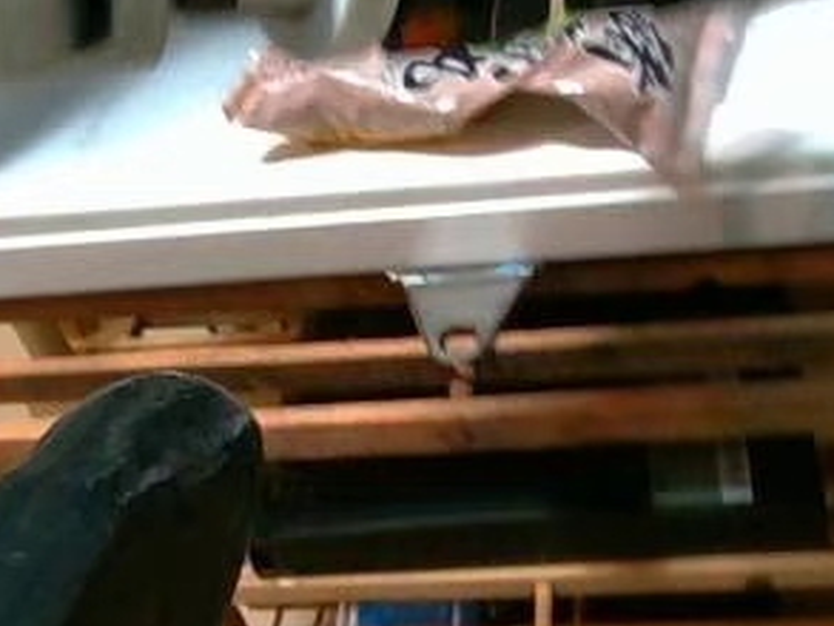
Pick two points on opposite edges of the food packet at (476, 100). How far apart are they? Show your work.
Actual size ≈ 15.9 cm
Edges: (229, 116), (720, 86)
Apparent size = √((720 − 229)² + (116 − 86)²) = 492 px
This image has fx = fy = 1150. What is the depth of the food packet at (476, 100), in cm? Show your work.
Distance from the camera = focal length × actual size ÷ apparent size = 1150 × 15.9 ÷ 492 = 37.2 cm
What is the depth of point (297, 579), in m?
0.521
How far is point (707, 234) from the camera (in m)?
0.368
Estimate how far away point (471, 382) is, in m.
0.358
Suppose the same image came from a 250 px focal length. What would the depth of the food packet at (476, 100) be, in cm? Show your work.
Distance from the camera = focal length × actual size ÷ apparent size = 250 × 15.9 ÷ 492 = 8.1 cm
